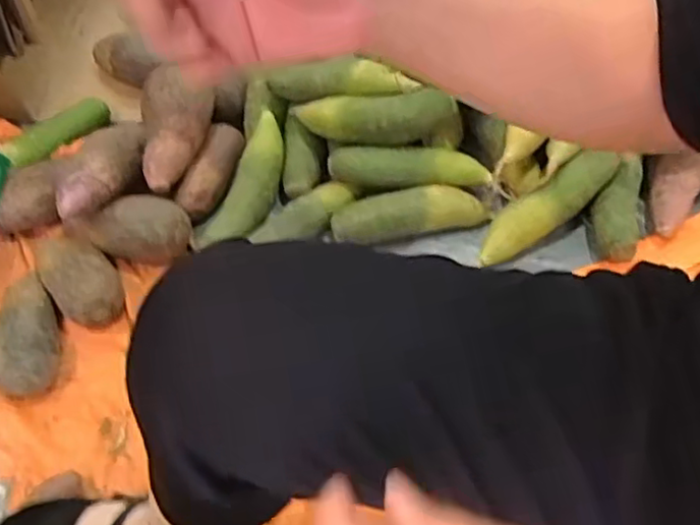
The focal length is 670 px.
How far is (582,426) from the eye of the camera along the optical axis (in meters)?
0.355

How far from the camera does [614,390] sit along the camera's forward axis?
0.357m

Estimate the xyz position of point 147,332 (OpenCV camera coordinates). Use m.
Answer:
(-0.113, 0.039, 0.378)

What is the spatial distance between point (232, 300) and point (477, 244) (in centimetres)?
51.5

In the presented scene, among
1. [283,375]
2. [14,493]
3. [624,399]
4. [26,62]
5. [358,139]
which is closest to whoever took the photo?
[624,399]

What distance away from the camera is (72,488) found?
0.697m

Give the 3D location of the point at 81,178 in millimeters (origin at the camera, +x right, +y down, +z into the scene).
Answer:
(-307, -96, 779)

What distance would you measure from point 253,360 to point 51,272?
49.9 cm

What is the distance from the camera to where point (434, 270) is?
1.240ft

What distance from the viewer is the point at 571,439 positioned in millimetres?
355

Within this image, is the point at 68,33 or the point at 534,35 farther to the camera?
the point at 68,33

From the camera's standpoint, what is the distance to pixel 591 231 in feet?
2.740

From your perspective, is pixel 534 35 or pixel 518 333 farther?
pixel 518 333

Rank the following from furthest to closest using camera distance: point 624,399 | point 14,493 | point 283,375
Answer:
point 14,493, point 283,375, point 624,399

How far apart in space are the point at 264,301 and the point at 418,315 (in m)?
0.088

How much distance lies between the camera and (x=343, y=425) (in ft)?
1.255

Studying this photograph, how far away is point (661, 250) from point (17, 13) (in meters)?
1.000

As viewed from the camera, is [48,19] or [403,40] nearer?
[403,40]

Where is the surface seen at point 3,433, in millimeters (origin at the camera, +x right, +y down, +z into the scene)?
(-381, 189, 750)

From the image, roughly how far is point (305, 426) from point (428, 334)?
0.293ft

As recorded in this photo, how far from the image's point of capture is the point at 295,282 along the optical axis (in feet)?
1.242

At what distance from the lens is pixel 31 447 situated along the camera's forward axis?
0.736 metres

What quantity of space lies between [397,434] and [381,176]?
0.515 metres
